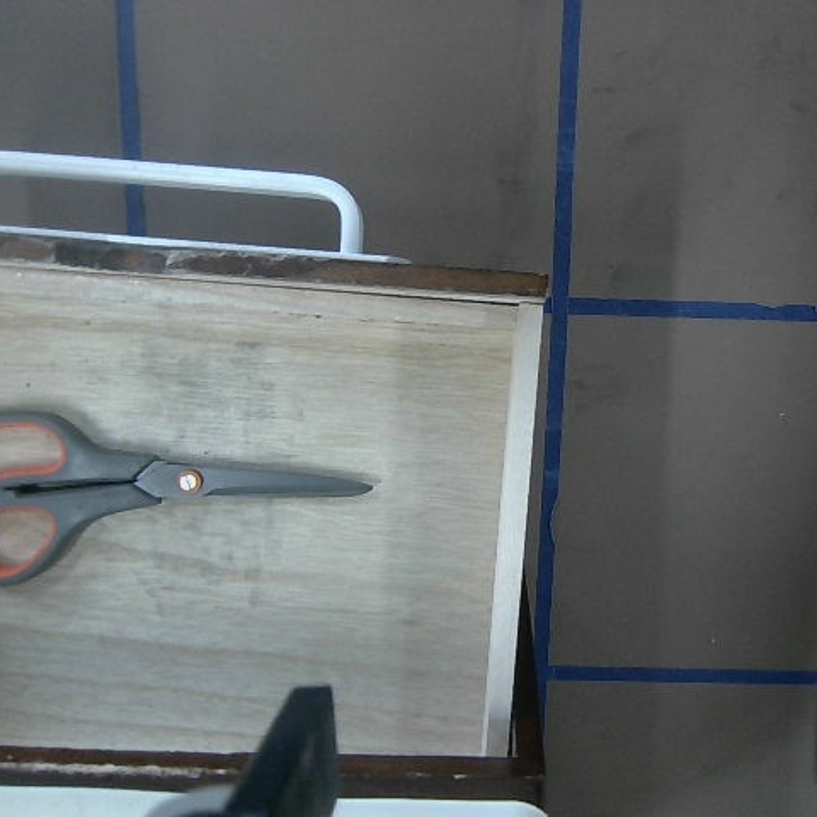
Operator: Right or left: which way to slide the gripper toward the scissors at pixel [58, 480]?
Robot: Left.
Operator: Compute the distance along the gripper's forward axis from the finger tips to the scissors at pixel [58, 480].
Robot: Approximately 7.4 in.
